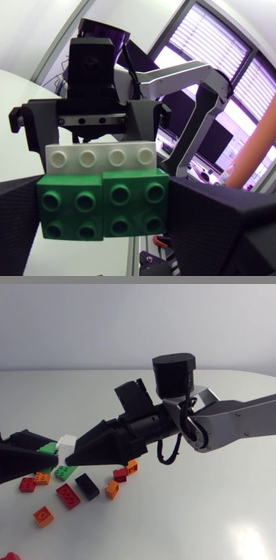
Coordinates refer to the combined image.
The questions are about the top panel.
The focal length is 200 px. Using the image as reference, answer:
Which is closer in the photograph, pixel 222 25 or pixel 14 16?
pixel 14 16

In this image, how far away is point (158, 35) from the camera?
84.09 inches

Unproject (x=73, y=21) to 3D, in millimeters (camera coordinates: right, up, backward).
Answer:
(-319, 616, -884)

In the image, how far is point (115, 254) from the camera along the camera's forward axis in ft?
1.18

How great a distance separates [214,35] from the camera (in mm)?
2315

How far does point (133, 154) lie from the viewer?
11.5 cm

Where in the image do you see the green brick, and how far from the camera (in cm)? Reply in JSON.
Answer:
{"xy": [103, 207], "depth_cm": 9.8}

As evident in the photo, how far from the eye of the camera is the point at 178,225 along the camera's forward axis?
0.293ft

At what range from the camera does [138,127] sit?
0.16 metres

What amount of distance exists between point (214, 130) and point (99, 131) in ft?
6.15

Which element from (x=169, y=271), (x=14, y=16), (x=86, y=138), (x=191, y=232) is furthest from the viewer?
(x=14, y=16)

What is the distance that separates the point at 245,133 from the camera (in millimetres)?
2676

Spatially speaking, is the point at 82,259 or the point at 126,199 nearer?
the point at 126,199

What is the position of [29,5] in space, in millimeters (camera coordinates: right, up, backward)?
(-531, 689, -752)

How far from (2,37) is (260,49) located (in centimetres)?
280.7

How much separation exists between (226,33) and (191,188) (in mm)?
2892

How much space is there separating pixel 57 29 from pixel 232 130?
2499 mm

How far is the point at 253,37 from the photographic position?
1.99m
